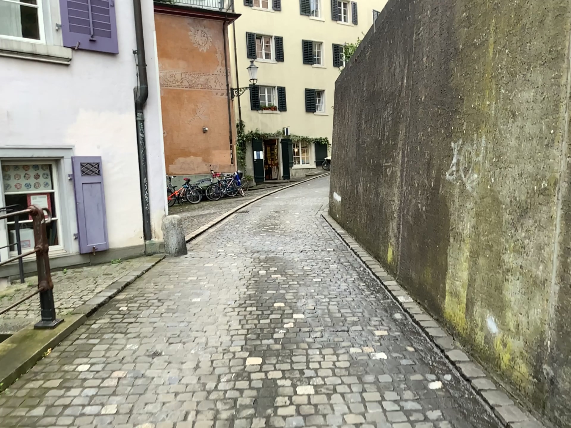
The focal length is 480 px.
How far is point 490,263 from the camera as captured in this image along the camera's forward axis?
9.46ft

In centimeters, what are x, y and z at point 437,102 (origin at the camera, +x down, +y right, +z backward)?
(-92, 129, -392)

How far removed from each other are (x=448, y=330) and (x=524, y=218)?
4.29 feet

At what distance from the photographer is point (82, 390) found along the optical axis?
2.90m

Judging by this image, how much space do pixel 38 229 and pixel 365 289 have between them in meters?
3.02

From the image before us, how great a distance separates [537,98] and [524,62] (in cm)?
27

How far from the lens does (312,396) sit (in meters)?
2.76

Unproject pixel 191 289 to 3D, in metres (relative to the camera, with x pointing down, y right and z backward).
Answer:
(0.79, -0.93, -4.97)

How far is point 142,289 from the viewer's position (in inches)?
196

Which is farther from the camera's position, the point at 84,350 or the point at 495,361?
the point at 84,350

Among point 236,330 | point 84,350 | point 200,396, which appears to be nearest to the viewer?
point 200,396

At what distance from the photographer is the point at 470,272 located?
3.16m

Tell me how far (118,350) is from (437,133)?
2.99 metres

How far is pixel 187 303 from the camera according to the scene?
454cm

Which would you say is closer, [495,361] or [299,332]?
[495,361]

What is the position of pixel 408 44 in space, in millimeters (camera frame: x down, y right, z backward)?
(-1732, 1301, -4871)

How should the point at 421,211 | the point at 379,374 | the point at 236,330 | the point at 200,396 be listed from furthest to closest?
1. the point at 421,211
2. the point at 236,330
3. the point at 379,374
4. the point at 200,396

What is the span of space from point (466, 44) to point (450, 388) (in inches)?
91.7

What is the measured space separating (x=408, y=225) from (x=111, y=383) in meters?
2.91

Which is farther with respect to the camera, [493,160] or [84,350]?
[84,350]

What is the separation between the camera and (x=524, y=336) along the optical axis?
2492 mm

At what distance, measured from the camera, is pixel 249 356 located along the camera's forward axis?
3328 millimetres

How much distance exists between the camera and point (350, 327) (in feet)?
12.6
